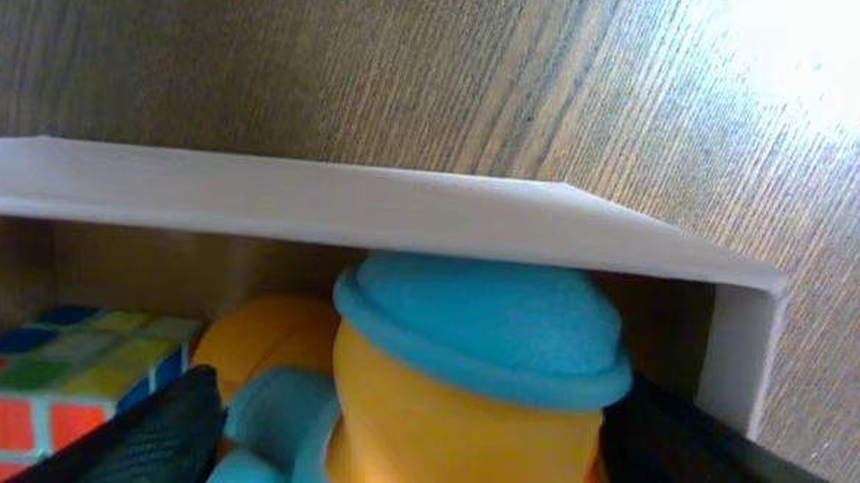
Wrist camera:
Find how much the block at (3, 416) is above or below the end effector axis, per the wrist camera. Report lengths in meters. Roughly 0.029 m down.
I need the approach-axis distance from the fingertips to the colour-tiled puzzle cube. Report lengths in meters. Approx. 0.025 m.
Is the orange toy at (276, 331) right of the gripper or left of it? Hmm, left.
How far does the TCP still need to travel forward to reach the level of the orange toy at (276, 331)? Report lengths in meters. Roughly 0.035 m ahead of the tips.
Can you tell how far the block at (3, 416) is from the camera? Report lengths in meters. Roughly 0.124 m from the viewpoint.
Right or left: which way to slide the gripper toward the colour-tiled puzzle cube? Should be left.
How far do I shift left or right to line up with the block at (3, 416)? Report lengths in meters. Best guess: 0.107 m left.
